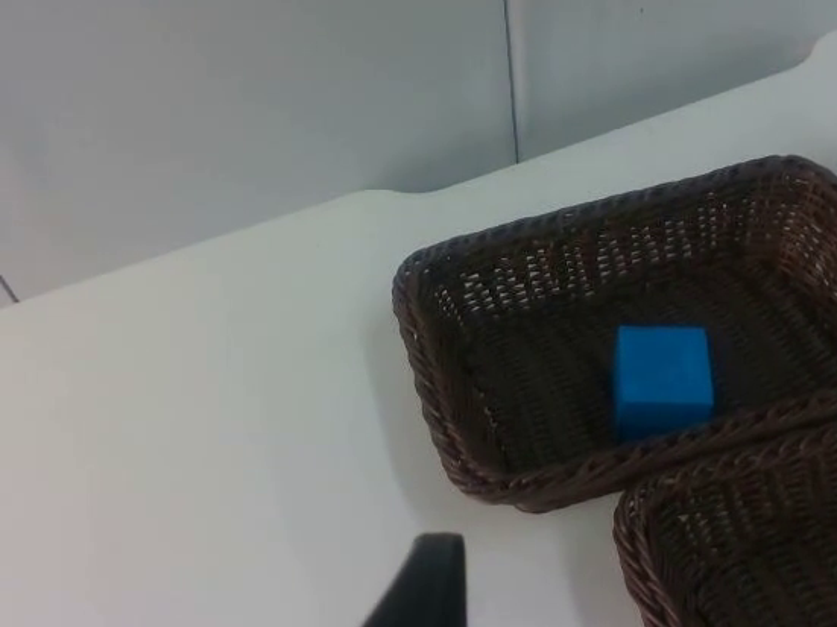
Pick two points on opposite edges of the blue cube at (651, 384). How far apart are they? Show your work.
Actual span ≈ 5.2 cm
Edges: (614, 384), (711, 384)
Span in the image = 711 − 614 = 97 px
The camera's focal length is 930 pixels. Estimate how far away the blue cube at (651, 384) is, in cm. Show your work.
Distance = focal length × actual span ÷ span in the image = 930 × 5.2 ÷ 97 = 49.9 cm
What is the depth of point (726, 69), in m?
0.81
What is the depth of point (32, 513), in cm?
55.9
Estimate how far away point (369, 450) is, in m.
0.57
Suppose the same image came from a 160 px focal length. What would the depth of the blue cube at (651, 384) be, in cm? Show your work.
Distance = focal length × actual span ÷ span in the image = 160 × 5.2 ÷ 97 = 8.6 cm
